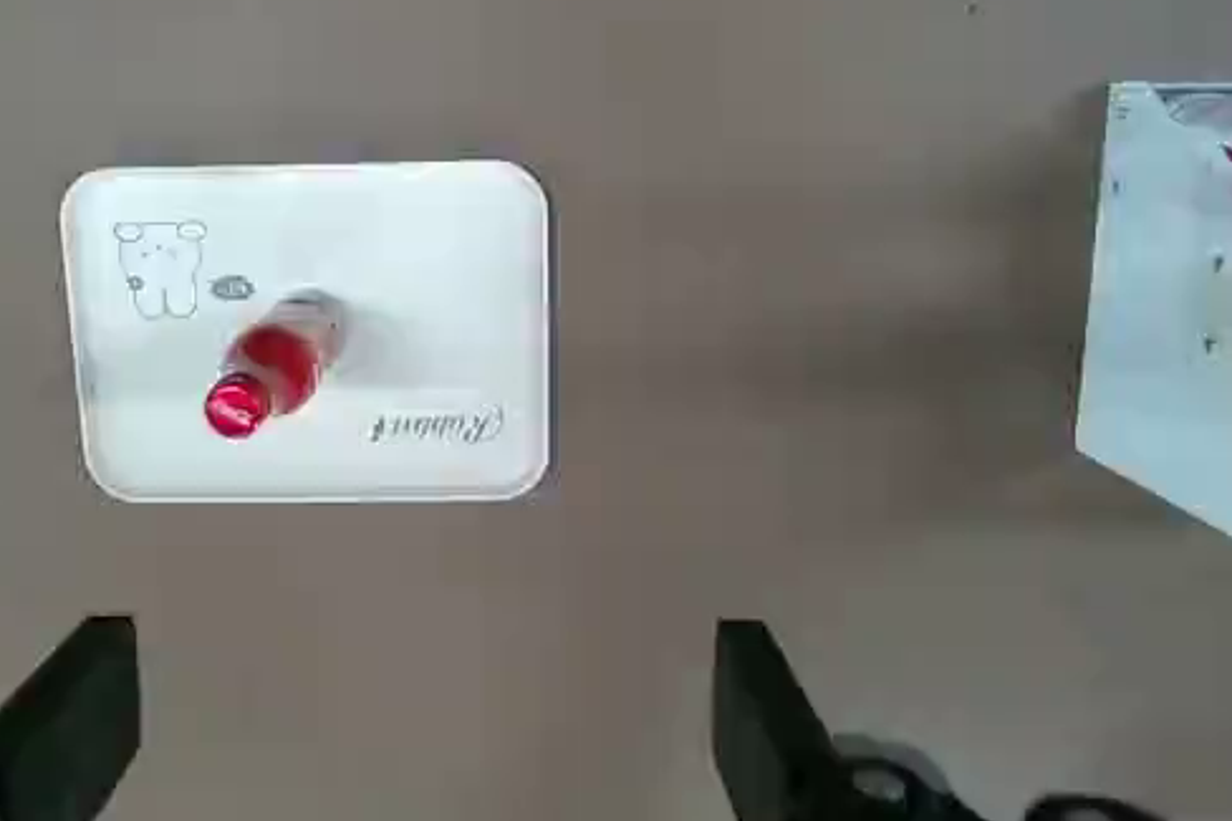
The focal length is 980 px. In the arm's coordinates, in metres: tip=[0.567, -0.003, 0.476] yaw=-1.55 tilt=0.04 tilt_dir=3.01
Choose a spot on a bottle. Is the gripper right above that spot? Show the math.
Bottle: at (286, 352)
Where the gripper would land: (488, 274)
Error right in the image ~ -0.102 m
Error up in the image ~ -0.026 m
Image right, in the arm's axes = (cos(yaw), sin(yaw)) = (cos(-1.55), sin(-1.55)) = (0.021, -1.000)
Image up, in the arm's axes = (-sin(yaw), cos(yaw)) = (1.000, 0.021)
Move = error right * image right + error up * image up = -0.102 * (0.021, -1.000) + (-0.026) * (1.000, 0.021) = (-0.028, 0.101) m
New position = tip + move = (0.567, -0.003) + (-0.028, 0.101) = (0.539, 0.098) m
Length of the move = sqrt((-0.028)**2 + 0.101**2) = 0.105 m
Lined up (within 0.02 m)? 0.105 >= 0.02, so no
